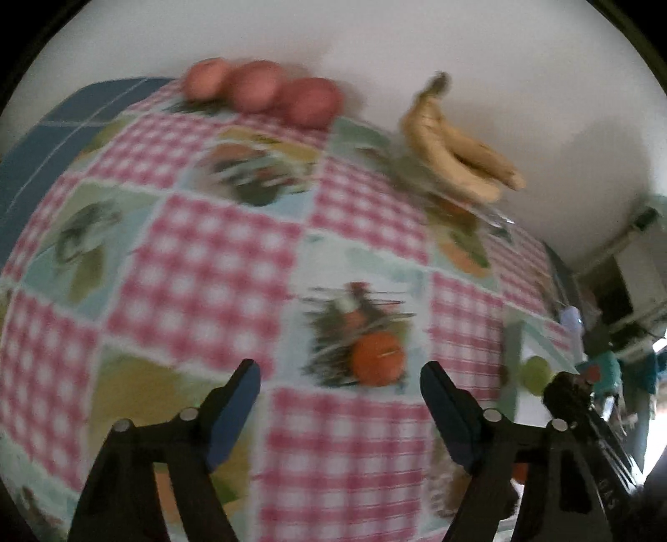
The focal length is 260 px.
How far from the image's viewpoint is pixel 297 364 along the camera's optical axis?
0.526ft

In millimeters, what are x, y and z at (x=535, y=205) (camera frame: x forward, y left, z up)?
(402, -421, 185)

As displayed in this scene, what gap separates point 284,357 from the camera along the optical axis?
0.159 metres

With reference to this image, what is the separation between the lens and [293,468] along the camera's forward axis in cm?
13.0

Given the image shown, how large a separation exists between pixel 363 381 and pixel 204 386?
0.332ft

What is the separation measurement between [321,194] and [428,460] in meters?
0.249

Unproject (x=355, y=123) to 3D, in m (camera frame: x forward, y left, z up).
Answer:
(0.329, -0.028, 0.259)

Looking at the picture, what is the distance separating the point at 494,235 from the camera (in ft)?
1.140

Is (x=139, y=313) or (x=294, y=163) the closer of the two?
(x=139, y=313)

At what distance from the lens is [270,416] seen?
140 mm

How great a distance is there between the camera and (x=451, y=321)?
226 mm

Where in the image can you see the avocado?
(567,395)

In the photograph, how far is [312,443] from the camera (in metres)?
0.141

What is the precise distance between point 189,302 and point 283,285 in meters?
0.068

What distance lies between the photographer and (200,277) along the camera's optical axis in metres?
0.158

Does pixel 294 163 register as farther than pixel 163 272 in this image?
Yes

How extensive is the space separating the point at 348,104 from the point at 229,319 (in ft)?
1.175

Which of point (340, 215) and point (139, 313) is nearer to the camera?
point (139, 313)
